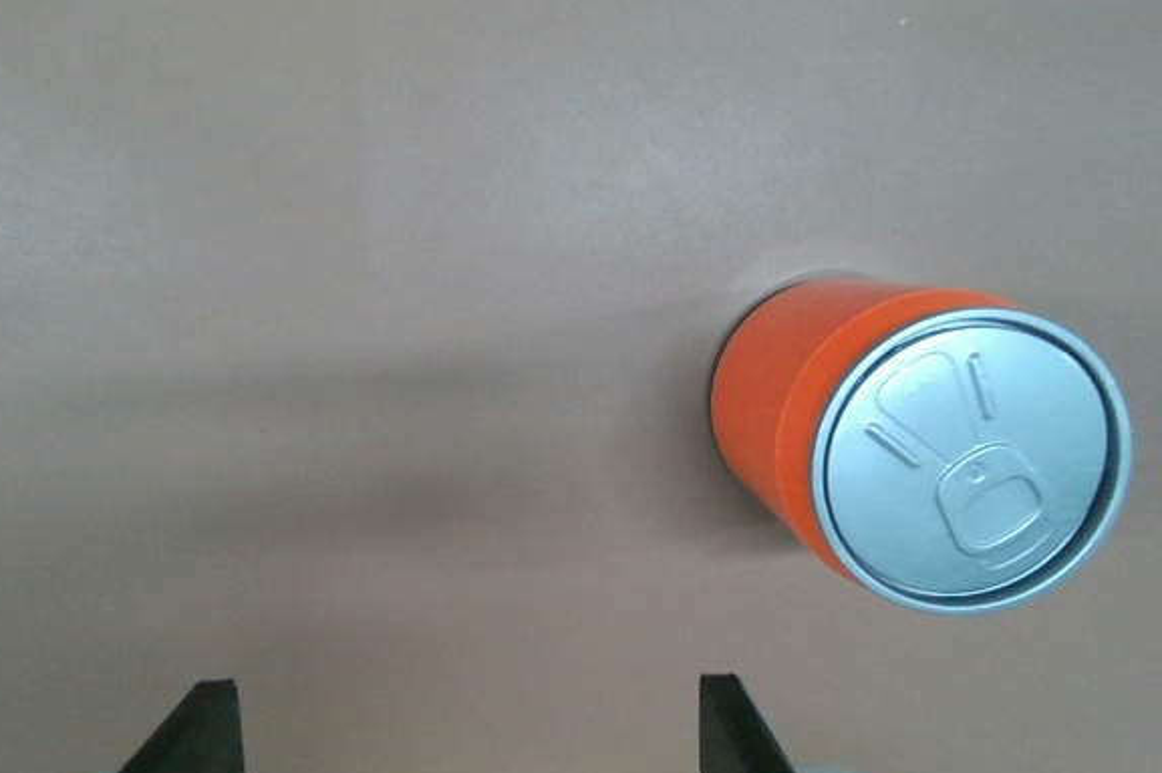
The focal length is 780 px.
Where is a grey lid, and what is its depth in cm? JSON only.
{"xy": [971, 451], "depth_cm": 39.8}
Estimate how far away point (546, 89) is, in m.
0.56
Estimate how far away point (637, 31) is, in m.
0.55
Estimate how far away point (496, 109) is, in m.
0.57
